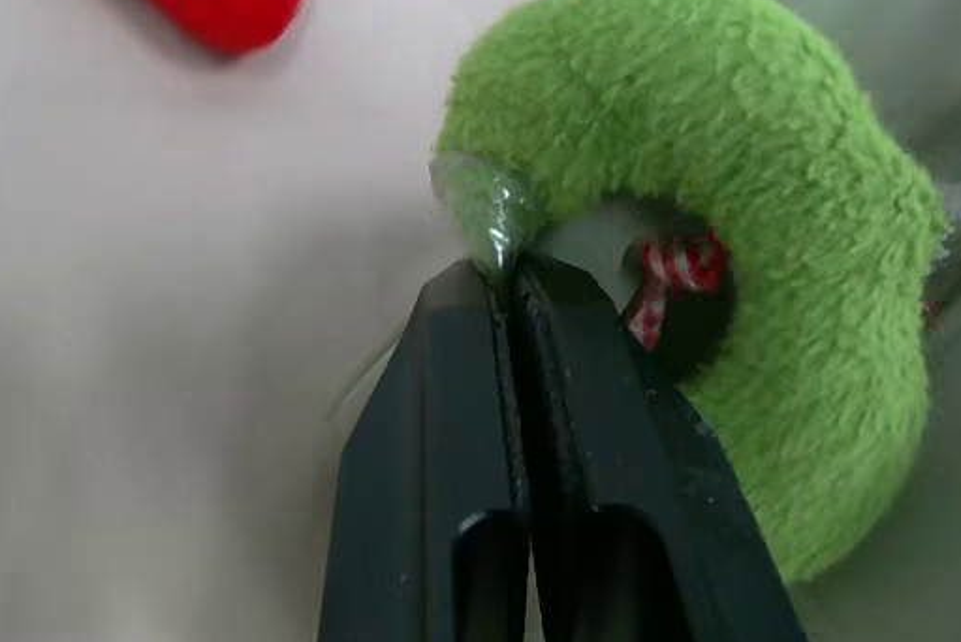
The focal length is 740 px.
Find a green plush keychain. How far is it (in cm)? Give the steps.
Location: (717, 194)
Opposite edges: (515, 9), (922, 429)
Size in the image = √((922 − 515)² + (429 − 9)²) = 585 px
True size ≈ 7.4 cm
Distance from the camera = focal length × true size / size in the image = 740 × 7.4 / 585 = 9.4 cm
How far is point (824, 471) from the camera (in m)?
0.085
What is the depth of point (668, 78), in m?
0.086
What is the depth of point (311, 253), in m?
0.210
